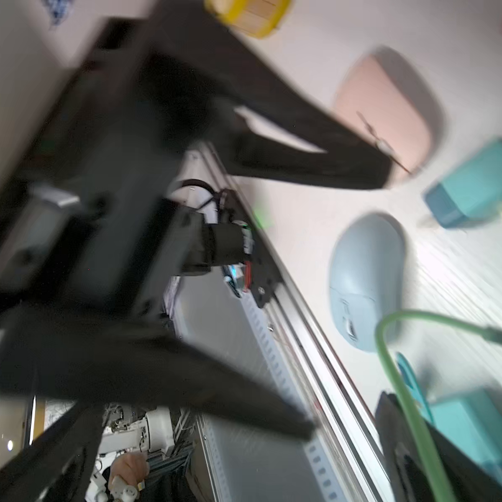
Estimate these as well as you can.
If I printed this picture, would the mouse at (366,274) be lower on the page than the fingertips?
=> no
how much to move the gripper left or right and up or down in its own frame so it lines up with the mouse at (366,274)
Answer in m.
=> right: 0.100 m, then down: 0.032 m
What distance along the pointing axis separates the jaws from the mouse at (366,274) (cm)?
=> approx. 13.3 cm
